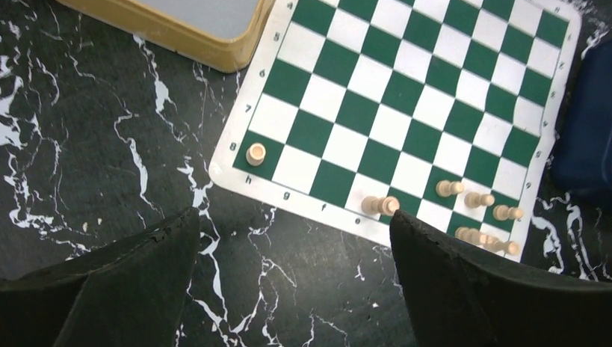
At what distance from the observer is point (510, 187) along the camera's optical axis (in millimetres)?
349

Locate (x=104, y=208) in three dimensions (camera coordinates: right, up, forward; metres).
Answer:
(-0.169, -0.029, 0.265)

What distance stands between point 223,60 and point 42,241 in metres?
0.209

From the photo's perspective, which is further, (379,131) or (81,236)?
(379,131)

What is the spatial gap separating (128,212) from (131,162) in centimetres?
4.3

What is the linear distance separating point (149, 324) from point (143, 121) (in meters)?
0.220

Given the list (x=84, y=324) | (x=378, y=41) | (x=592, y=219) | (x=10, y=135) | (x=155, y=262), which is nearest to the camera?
(x=84, y=324)

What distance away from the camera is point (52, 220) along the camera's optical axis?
25.6 centimetres

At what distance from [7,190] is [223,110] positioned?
18.4cm

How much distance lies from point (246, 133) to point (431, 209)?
19.7 cm

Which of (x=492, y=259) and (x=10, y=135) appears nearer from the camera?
(x=492, y=259)

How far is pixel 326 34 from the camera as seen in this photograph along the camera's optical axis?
315 mm

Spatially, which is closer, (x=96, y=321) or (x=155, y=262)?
(x=96, y=321)

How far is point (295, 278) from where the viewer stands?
295 mm

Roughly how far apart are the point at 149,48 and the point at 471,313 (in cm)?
30.6

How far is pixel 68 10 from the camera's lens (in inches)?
10.57

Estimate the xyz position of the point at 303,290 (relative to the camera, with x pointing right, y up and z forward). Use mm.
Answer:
(-2, -108, 296)

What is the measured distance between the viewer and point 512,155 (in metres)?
0.352

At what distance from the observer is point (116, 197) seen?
268 millimetres

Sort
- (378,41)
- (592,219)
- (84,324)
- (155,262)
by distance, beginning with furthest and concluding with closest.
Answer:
(592,219) → (378,41) → (155,262) → (84,324)

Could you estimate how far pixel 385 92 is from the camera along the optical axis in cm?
32.5

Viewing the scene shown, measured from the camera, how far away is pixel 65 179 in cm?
26.0

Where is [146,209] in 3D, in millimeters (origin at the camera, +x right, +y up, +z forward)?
(-137, -31, 272)
